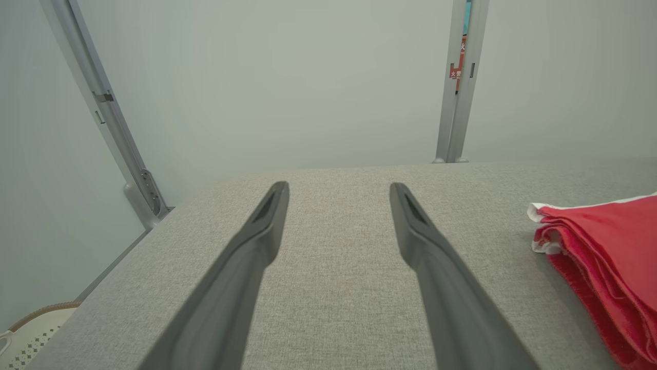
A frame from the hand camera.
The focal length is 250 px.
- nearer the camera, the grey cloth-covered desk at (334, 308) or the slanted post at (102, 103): the grey cloth-covered desk
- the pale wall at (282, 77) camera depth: 67.4 cm
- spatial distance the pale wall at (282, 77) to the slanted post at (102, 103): 54.3 cm
